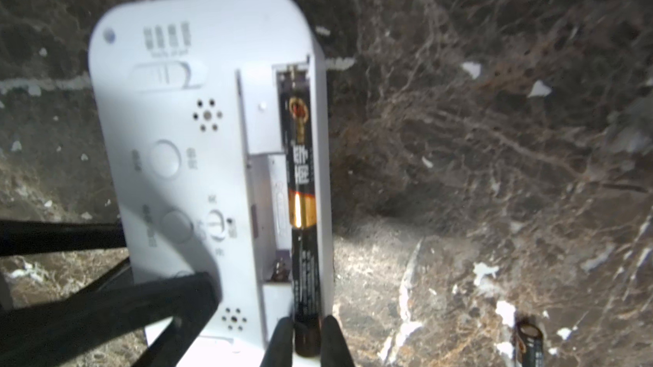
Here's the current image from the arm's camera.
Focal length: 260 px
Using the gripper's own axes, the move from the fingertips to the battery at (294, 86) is 0.2 in left, 3.0 in up and 0.8 in forward.
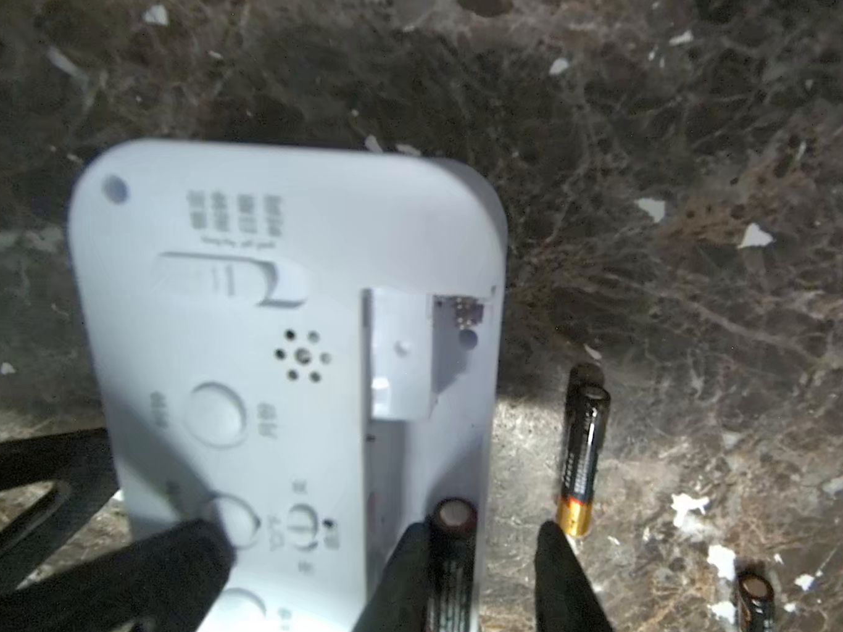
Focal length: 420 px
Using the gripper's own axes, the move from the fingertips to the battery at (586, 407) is 1.1 in right, 0.4 in up and 1.1 in forward.
